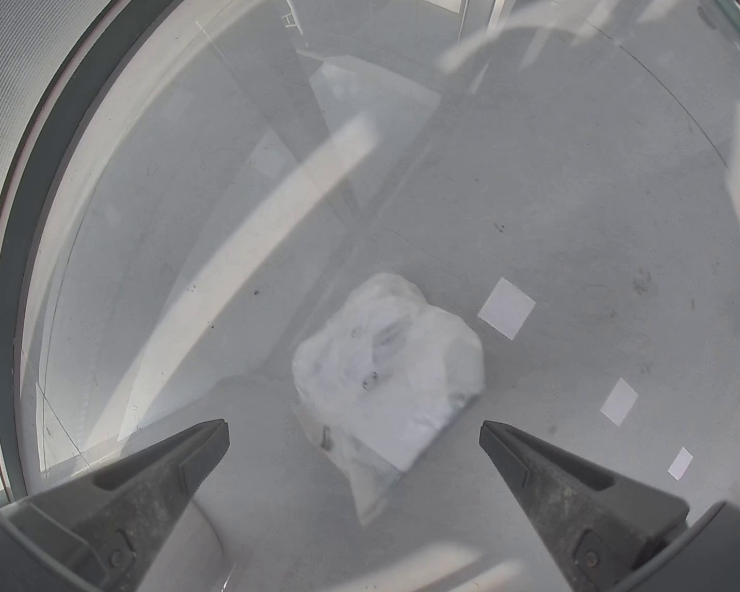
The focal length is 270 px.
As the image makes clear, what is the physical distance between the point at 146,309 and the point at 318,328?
16.3cm

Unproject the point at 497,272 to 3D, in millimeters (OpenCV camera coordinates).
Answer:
(87, -16, 175)

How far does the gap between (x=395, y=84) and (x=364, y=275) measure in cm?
15.6

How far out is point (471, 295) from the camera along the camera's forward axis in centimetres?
17.7

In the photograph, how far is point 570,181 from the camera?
0.17 meters

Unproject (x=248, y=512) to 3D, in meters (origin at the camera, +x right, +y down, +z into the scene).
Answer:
(-0.107, 0.195, 0.186)

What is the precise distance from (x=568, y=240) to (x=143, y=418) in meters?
0.40

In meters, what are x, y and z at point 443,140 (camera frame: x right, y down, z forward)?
(0.055, -0.115, 0.179)

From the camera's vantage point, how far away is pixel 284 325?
0.19 meters

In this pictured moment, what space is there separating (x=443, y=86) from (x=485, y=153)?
0.07 meters

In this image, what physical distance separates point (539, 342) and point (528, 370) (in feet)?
0.07

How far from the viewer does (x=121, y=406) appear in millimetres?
195

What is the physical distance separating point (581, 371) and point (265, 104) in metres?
0.33

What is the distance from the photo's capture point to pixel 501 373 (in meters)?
0.17

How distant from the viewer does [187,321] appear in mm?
192

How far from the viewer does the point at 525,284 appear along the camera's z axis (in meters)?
0.17

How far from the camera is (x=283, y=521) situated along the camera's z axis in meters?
0.18

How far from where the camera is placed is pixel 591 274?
165 mm
